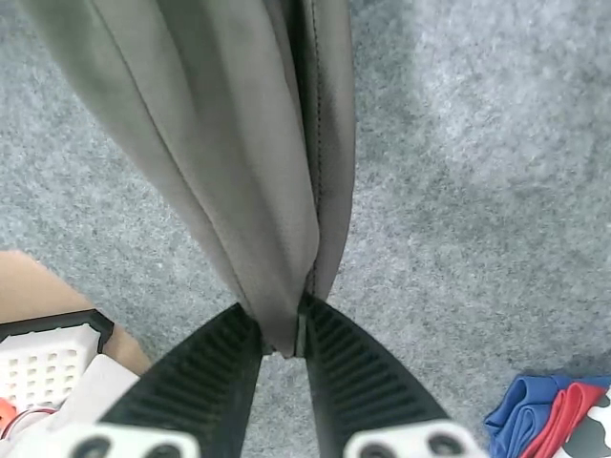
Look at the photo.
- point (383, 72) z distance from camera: 18 cm.
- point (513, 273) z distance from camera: 21 cm.
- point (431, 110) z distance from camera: 18 cm.
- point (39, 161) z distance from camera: 19 cm.
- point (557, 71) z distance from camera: 18 cm.
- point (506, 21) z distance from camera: 17 cm.
